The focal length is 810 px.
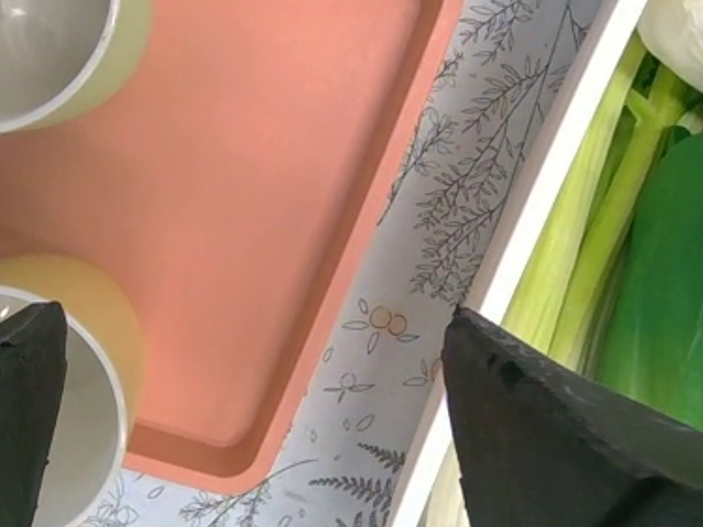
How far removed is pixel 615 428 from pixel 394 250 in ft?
0.84

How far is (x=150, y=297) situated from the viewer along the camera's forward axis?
1.067ft

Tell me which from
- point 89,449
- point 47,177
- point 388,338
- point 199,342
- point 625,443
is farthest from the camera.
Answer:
point 388,338

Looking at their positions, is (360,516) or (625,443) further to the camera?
(360,516)

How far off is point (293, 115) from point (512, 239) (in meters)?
0.10

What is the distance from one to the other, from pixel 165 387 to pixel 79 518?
0.349ft

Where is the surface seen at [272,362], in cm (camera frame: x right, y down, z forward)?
(-3.4, 4.1, 33.7)

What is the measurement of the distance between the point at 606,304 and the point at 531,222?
0.256 ft

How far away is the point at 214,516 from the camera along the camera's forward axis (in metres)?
0.37

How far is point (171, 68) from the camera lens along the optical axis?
0.31 metres

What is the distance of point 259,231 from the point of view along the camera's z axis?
325 millimetres

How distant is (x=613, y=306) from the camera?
1.049ft

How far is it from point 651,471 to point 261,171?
0.840 ft

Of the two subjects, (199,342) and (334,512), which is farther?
(334,512)

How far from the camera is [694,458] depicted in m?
0.09

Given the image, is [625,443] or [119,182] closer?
[625,443]

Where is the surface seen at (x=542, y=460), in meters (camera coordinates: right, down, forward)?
(0.022, 0.023, 0.101)

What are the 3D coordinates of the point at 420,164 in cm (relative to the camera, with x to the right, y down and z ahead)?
(2.8, -4.2, 34.2)

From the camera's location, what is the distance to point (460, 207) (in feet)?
1.14

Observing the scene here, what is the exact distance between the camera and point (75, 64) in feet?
0.99

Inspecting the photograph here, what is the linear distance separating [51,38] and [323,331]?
155mm

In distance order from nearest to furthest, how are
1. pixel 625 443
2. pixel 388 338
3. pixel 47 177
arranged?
pixel 625 443, pixel 47 177, pixel 388 338

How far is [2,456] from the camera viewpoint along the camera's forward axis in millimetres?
113
